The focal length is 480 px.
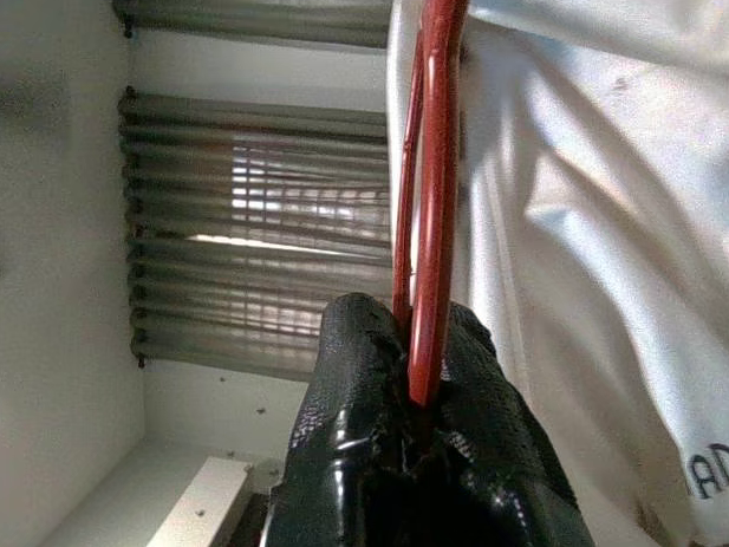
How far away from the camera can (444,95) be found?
0.202 ft

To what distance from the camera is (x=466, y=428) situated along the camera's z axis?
0.060 metres

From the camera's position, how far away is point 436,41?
0.210 feet

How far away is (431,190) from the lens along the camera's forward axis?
61 mm

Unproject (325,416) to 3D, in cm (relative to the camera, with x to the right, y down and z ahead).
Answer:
(-0.5, 1.8, 6.0)

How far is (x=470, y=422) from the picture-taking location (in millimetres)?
60

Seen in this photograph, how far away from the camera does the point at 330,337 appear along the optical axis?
74 millimetres

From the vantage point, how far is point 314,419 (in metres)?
0.061

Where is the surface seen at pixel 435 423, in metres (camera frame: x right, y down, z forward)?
(0.009, 0.020, 0.062)

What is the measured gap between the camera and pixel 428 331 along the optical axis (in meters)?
0.063

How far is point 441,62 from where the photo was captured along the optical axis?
6.3 centimetres
